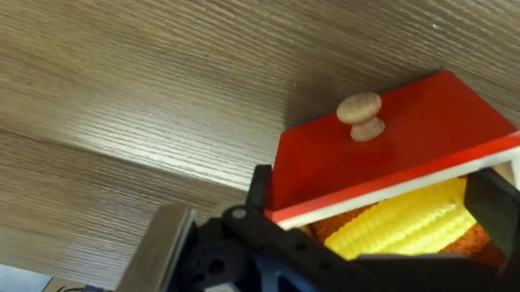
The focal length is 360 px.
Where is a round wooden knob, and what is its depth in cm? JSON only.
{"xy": [360, 106], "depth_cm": 18.3}
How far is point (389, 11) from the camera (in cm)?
20.8
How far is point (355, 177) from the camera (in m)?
0.157
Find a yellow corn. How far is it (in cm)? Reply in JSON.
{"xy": [418, 221], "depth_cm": 17.4}
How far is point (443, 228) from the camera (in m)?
0.173
